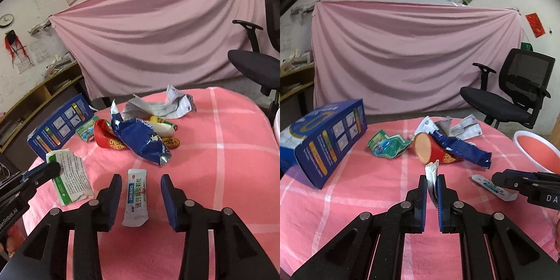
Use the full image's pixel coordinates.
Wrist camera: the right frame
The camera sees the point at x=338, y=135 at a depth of 19.0 centimeters.
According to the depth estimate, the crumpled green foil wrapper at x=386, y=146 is 23.6 centimeters from the camera.
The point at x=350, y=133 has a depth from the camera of 22.6 centimeters.
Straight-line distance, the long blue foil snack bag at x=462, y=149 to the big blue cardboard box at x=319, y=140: 22.2 centimeters.
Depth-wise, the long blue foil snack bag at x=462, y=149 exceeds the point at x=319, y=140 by 6.8 centimeters.
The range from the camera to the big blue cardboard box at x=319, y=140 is 14.7 centimeters.
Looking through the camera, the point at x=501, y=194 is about 15.1 centimeters away.
